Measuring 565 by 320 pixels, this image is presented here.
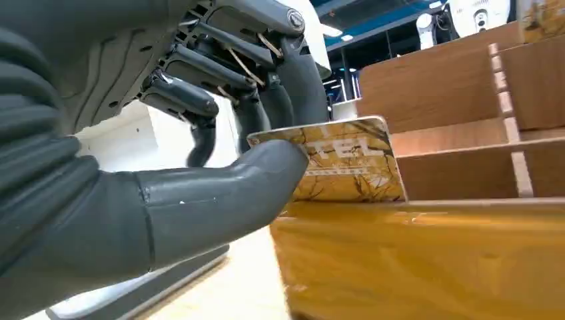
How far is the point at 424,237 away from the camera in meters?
0.099

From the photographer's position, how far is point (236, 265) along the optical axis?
24.5 centimetres

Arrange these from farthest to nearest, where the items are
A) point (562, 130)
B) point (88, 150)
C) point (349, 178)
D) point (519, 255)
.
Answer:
point (88, 150) > point (562, 130) > point (349, 178) > point (519, 255)

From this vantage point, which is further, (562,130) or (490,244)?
(562,130)

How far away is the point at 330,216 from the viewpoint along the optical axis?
0.122m

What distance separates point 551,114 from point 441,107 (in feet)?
0.214

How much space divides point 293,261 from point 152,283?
127mm

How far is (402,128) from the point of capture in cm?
24.1

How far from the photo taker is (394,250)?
107 millimetres

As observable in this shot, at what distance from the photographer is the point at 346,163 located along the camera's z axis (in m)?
0.108

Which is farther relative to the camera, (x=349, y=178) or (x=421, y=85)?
(x=421, y=85)

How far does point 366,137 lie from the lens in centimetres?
9.7

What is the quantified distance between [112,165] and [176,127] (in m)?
0.758

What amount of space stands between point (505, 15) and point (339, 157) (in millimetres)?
2163

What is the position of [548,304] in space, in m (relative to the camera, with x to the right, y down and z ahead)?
(0.077, 0.041, 0.083)

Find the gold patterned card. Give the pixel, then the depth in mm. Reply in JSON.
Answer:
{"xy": [347, 167], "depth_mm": 109}

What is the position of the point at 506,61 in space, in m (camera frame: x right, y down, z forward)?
(0.134, -0.060, 0.171)

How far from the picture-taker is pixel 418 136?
0.225m
